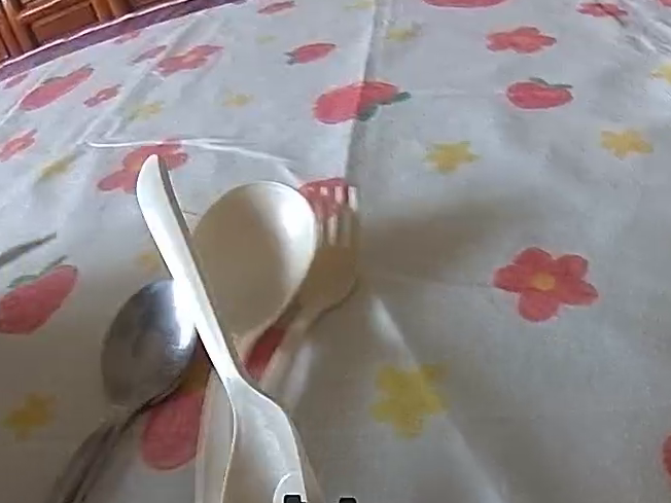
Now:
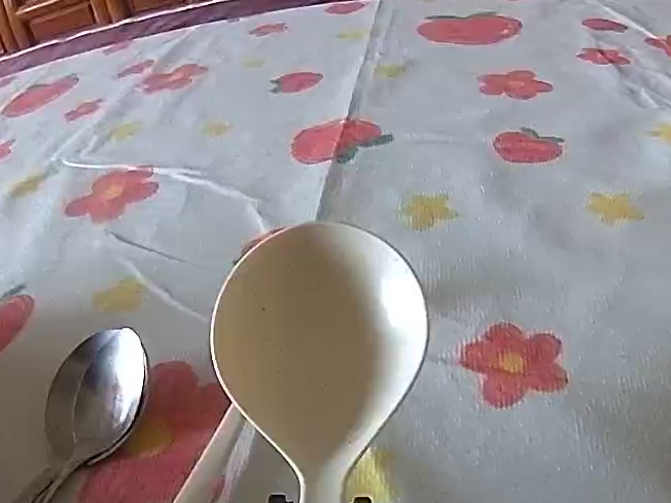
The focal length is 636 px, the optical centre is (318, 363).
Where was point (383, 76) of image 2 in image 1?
[393, 41]
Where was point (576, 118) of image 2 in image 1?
[582, 66]
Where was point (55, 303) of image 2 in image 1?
[98, 269]
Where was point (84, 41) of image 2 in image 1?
[92, 36]
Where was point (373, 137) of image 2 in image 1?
[390, 96]
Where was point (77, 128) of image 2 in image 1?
[99, 112]
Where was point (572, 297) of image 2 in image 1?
[594, 222]
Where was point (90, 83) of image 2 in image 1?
[105, 71]
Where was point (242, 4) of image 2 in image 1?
out of view
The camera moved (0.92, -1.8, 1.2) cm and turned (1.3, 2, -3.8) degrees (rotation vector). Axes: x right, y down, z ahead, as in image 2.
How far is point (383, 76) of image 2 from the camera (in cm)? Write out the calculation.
Same point in image 1: (393, 41)
Lens distortion: too large to triangulate
Depth by eye ≈ 37.2 cm
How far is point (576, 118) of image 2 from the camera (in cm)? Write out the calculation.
Same point in image 1: (582, 66)
Lens distortion: too large to triangulate
Depth by eye ≈ 30.0 cm
